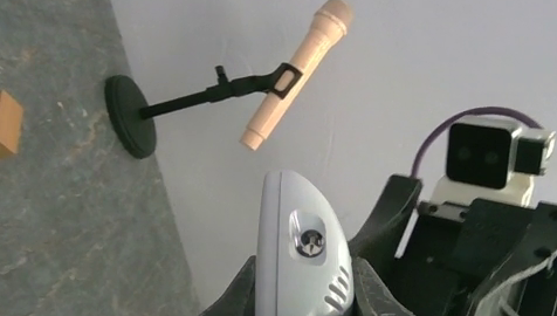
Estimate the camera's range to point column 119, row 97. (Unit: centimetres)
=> 67.5
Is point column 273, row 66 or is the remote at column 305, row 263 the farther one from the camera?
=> point column 273, row 66
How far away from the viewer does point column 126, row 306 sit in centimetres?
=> 55.2
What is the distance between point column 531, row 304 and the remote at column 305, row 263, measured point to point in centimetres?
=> 20.3
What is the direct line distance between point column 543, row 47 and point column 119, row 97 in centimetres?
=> 62.6
